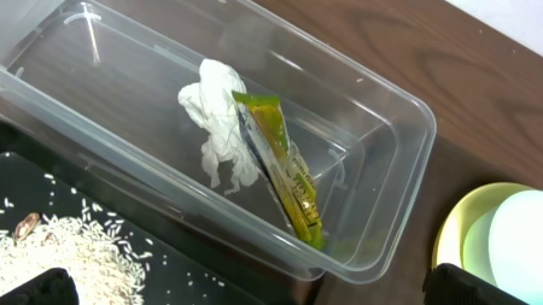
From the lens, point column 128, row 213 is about 11.6 inches away.
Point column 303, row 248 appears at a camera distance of 8.9 inches.
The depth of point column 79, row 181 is 11.5 inches.
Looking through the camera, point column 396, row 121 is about 11.4 inches away.
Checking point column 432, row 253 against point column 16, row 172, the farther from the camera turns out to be point column 432, row 253.
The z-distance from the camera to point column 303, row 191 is 12.2 inches.
